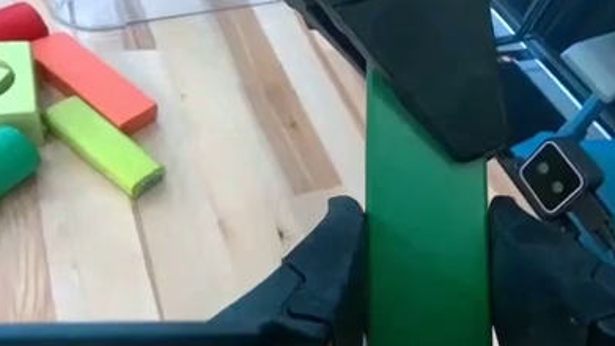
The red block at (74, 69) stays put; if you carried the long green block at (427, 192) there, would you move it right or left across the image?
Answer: left
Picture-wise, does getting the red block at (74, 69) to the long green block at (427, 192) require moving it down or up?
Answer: down
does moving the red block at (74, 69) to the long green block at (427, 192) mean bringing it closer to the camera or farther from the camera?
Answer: closer
